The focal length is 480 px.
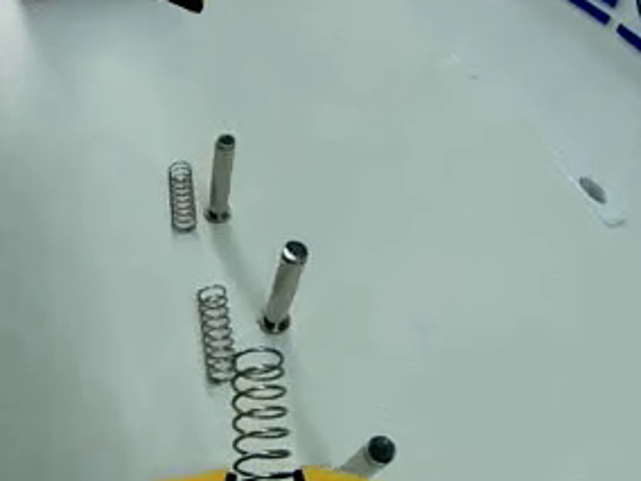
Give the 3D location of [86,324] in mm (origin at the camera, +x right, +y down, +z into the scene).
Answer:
(-120, 43, 222)

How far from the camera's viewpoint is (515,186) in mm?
412

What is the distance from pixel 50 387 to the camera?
19.3cm

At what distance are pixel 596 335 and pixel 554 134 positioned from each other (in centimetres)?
30.2

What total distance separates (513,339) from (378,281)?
0.322 ft

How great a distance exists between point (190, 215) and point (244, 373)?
4.47 inches

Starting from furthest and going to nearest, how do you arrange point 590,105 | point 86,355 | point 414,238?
point 590,105 → point 414,238 → point 86,355

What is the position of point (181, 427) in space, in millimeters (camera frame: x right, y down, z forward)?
(-62, 86, 200)

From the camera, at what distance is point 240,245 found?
28.4 cm

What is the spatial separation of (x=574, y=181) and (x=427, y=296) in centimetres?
27.7

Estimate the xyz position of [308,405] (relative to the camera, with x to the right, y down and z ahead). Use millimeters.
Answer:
(-5, 81, 225)

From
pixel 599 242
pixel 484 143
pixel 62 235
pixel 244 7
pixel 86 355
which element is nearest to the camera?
pixel 86 355

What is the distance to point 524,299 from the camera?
31.3cm

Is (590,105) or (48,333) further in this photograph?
(590,105)

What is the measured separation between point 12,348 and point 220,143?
0.515ft

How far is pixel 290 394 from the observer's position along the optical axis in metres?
0.227

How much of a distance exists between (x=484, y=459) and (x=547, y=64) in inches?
28.89

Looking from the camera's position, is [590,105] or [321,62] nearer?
[321,62]

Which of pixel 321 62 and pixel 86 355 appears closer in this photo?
pixel 86 355

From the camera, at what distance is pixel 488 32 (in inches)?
29.54

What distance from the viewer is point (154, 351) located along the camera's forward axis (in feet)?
0.731

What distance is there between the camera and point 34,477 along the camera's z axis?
0.531 feet

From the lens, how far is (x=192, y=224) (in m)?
0.282
